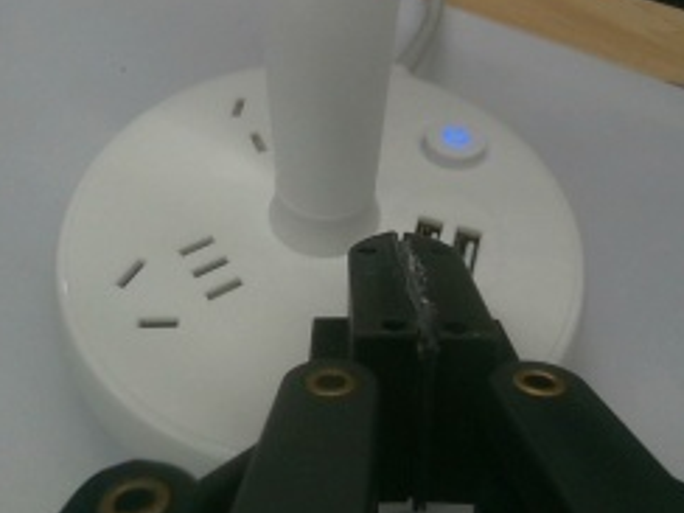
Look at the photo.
the spot at <606, 225> vs the spot at <391, 189>, which is further away
Answer:
spot at <606, 225>
Depth of the spot at <65, 228> from the viewer? Use cm.
Answer:
13.1
Is the camera more than 6 cm away from the spot at <206, 427>?
Answer:
yes
Looking at this photo, what's the depth of the spot at <242, 155>? Use cm.
Answer:
14.5
